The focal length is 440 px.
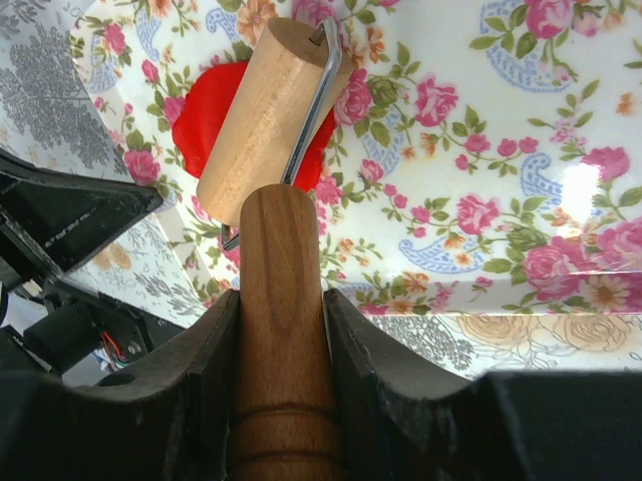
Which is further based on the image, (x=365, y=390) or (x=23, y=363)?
(x=23, y=363)

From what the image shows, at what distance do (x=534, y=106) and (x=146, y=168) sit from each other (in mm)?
242

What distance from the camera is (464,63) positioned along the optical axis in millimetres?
172

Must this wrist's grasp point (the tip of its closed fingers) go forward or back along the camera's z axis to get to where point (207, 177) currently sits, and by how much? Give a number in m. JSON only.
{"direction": "forward", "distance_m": 0.063}

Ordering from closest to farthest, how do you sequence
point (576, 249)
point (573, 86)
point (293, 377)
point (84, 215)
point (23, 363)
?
point (293, 377)
point (573, 86)
point (576, 249)
point (84, 215)
point (23, 363)

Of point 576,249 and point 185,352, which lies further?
point 576,249

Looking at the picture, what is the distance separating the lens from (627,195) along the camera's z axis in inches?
6.62

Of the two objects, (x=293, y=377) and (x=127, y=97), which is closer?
(x=293, y=377)

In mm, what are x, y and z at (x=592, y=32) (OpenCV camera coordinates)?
(89, -69, 150)

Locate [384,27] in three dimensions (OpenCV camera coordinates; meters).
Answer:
(0.026, -0.087, 0.180)

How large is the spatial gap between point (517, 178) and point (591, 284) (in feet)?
0.18

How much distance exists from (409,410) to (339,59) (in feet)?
0.47

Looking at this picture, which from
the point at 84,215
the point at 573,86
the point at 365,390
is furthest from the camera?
the point at 84,215

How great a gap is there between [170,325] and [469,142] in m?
0.32

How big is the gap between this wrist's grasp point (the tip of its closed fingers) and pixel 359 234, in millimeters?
97

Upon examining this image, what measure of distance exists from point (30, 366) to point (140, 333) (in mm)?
105

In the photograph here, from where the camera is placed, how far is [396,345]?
3.78 inches

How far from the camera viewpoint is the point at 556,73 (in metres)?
0.16

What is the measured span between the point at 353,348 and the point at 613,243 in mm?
138

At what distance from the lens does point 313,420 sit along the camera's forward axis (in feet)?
0.33

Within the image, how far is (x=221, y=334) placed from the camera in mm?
101

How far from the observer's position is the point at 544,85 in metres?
0.16

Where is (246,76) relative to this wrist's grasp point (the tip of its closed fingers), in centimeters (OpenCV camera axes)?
(-1.8, -8.6, 2.6)

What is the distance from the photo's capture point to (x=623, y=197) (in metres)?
0.17

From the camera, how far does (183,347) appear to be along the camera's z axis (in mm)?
91

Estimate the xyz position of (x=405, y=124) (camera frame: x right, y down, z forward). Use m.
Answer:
(0.037, -0.051, 0.195)

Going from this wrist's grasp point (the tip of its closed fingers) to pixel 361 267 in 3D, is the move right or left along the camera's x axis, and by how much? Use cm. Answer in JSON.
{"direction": "right", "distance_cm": 3.5}
